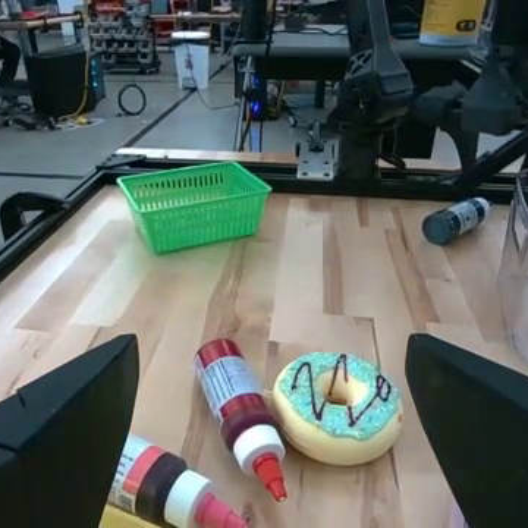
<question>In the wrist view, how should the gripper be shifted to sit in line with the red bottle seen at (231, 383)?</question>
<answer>Left by 0.012 m and down by 0.117 m</answer>
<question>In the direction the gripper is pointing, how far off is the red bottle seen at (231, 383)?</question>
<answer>0.163 m</answer>
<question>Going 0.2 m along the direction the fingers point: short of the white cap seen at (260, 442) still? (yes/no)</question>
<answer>No</answer>
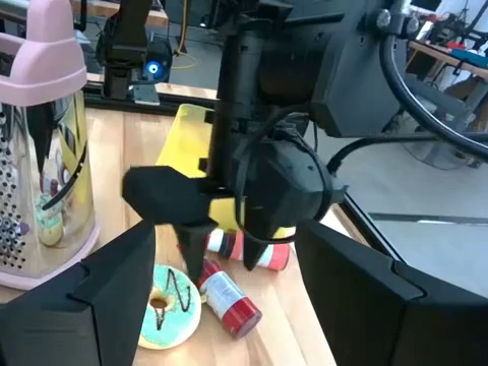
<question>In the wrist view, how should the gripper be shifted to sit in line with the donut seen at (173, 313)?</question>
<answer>Left by 0.036 m and down by 0.163 m</answer>
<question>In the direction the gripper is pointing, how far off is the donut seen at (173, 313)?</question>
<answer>0.142 m</answer>
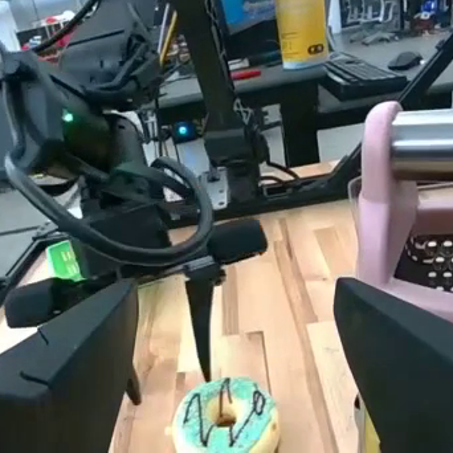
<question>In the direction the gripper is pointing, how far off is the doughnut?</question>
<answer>0.168 m</answer>
